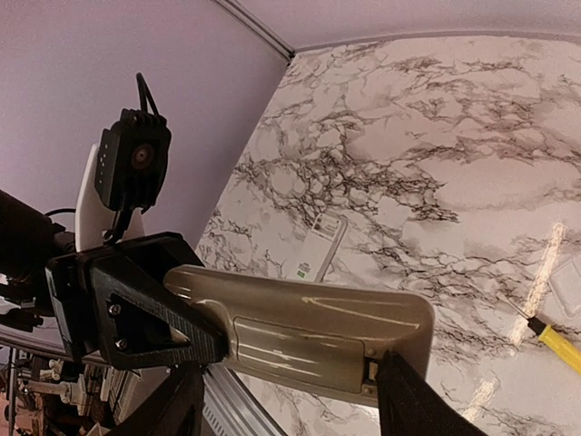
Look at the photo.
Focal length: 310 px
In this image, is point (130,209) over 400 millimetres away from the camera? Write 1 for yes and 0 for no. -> 0
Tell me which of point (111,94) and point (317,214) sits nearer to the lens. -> Point (317,214).
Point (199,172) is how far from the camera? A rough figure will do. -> 777 millimetres.
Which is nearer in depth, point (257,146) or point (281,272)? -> Point (281,272).
